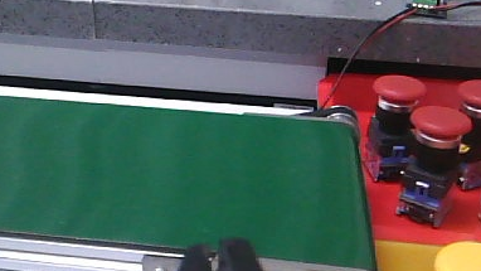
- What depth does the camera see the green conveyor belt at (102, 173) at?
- It's about 354 mm away.
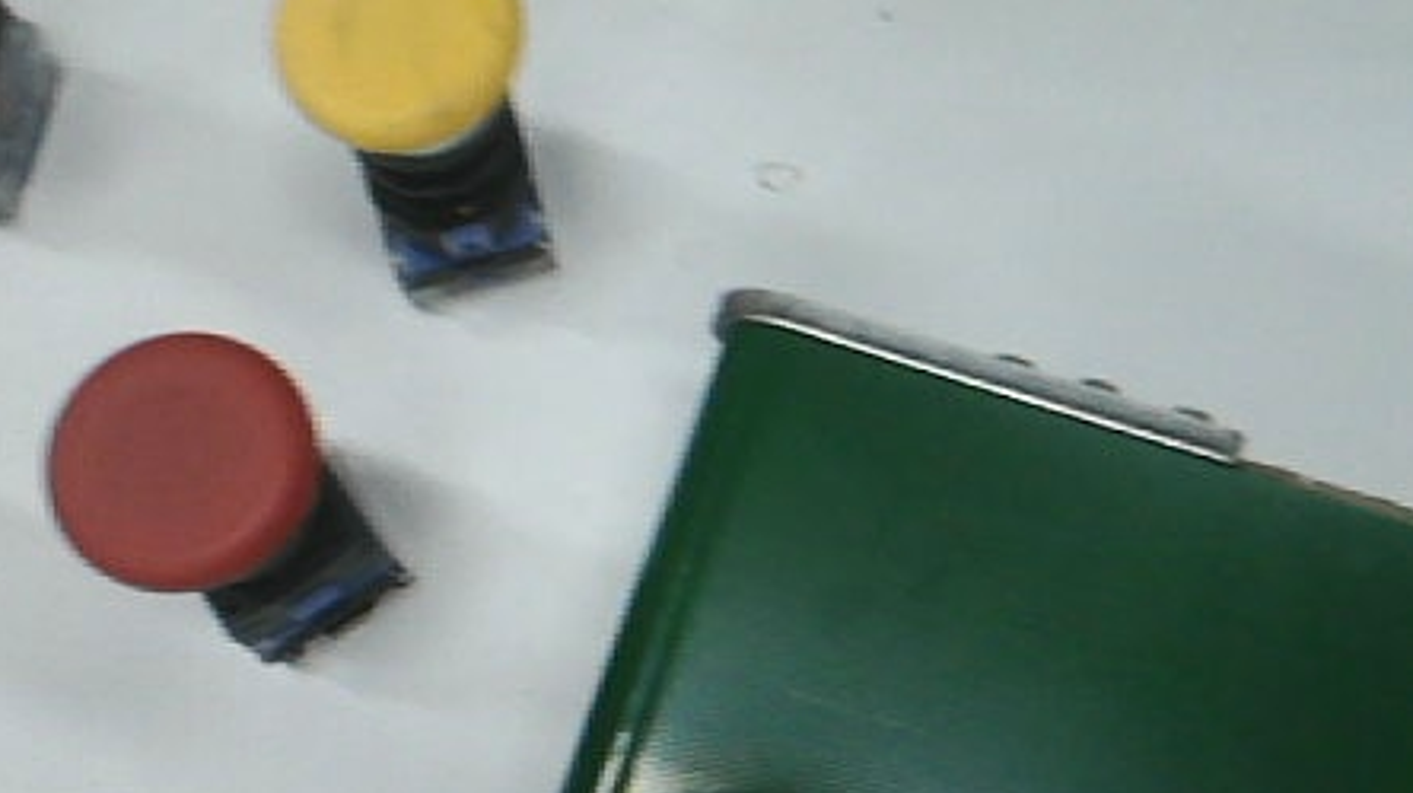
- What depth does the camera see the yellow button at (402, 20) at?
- It's about 237 mm away.
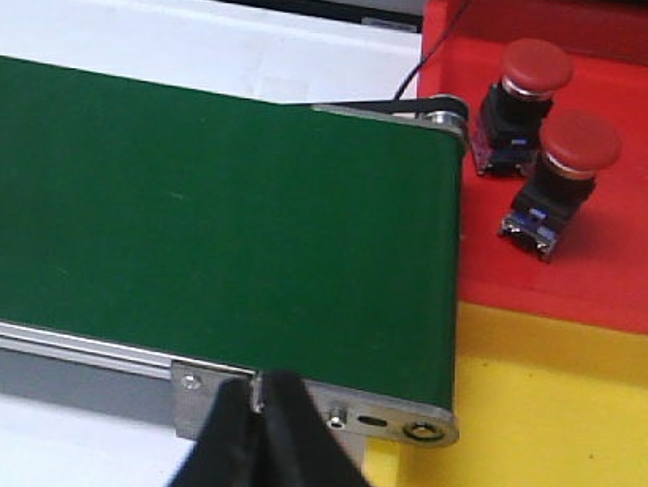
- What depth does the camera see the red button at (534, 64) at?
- It's about 409 mm away.
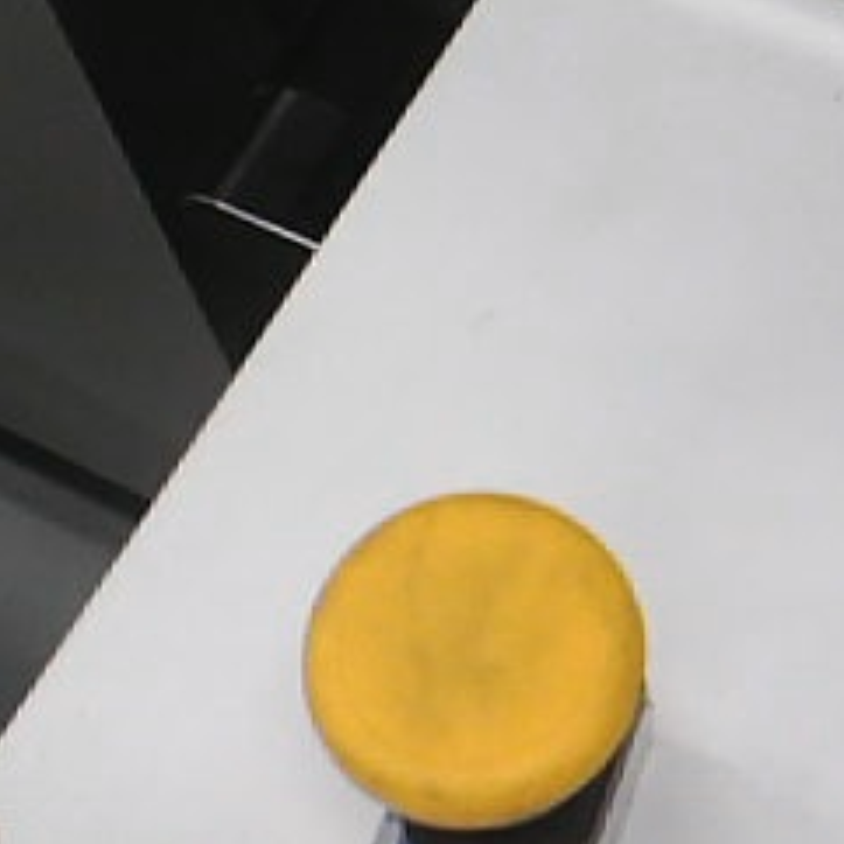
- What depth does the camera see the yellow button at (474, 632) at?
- It's about 187 mm away.
